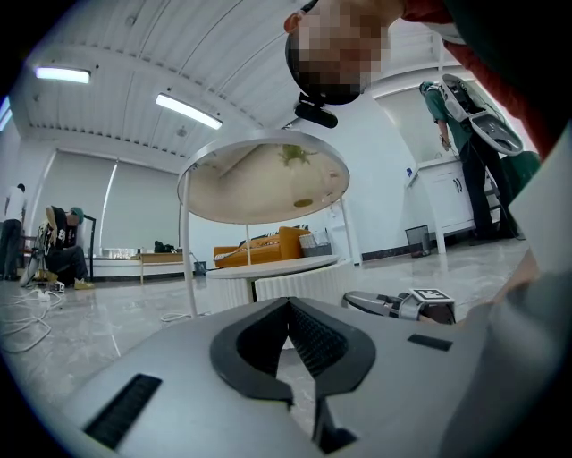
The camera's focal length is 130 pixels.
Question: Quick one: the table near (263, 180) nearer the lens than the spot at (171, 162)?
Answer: Yep.

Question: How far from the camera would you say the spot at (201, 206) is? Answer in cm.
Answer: Maybe 43.0 centimetres.

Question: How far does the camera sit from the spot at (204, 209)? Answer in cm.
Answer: 46.1 centimetres.

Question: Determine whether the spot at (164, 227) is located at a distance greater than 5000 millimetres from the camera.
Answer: Nope.

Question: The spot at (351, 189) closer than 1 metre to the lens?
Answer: Nope.

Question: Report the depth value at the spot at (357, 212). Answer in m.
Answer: 1.618 metres from the camera.

